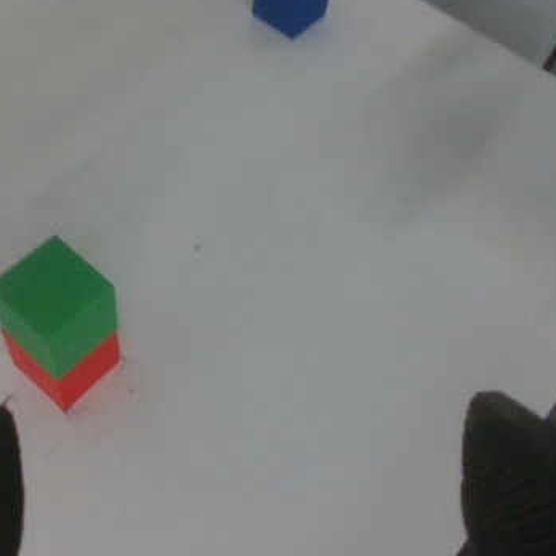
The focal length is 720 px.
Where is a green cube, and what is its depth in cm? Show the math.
Pixel: (53, 297)
Edges: (15, 264), (97, 346)
Span in the image = √((97 - 15)² + (346 - 264)²) = 116 px
Real span ≈ 6.9 cm
Depth = focal length × real span / span in the image = 720 × 6.9 / 116 = 42.8 cm
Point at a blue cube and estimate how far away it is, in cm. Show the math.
Pixel: (289, 5)
Edges: (253, 8), (324, 8)
Span in the image = 324 - 253 = 71 px
Real span ≈ 6.5 cm
Depth = focal length × real span / span in the image = 720 × 6.5 / 71 = 65.9 cm
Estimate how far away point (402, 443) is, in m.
0.480
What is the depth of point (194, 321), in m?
0.517
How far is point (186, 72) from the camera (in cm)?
64.6
